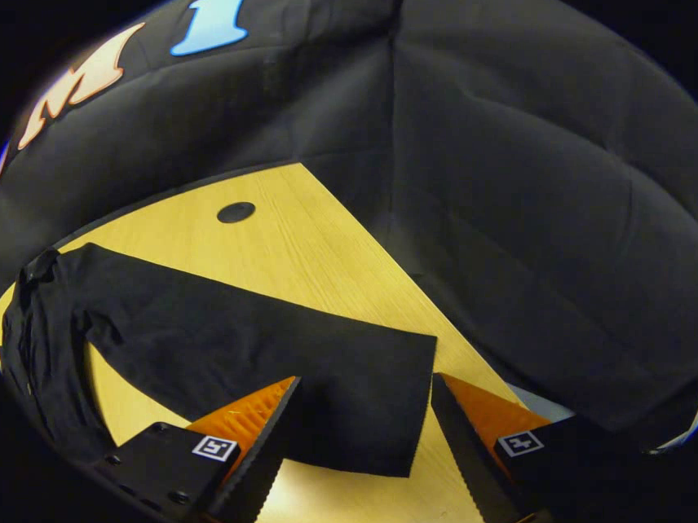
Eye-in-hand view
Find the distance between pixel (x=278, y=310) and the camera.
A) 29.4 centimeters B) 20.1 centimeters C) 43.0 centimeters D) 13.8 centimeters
B)

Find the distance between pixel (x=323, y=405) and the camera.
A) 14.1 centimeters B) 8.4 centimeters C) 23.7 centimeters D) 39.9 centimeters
A)

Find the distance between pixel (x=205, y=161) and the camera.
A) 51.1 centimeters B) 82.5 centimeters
A)

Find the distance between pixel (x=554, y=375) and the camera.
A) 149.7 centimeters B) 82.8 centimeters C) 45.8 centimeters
C)

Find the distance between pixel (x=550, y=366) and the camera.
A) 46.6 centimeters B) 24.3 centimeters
A)

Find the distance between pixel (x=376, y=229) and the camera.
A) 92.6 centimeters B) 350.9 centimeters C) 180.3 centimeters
A)

